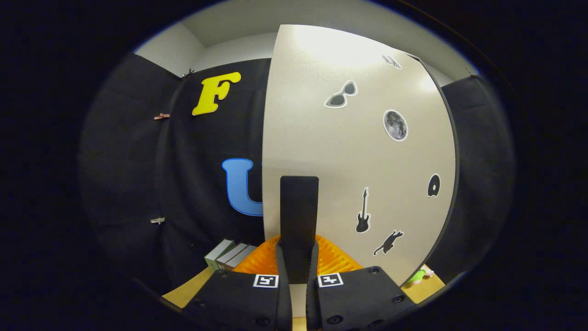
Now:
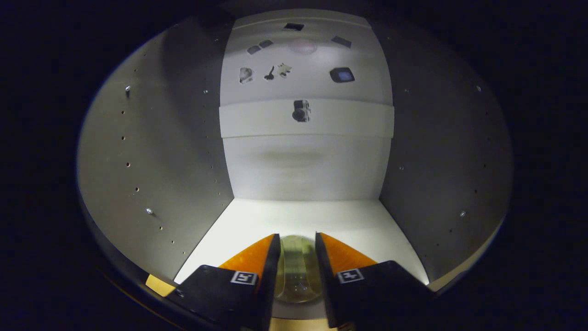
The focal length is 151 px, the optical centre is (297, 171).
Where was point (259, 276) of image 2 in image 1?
on the gripper
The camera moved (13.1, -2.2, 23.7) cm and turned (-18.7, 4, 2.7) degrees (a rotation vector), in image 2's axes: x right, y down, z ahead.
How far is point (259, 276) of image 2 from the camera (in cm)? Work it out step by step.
Match in image 1: it moves with the camera, so can't triangulate
Estimated depth ≈ 6.6 cm
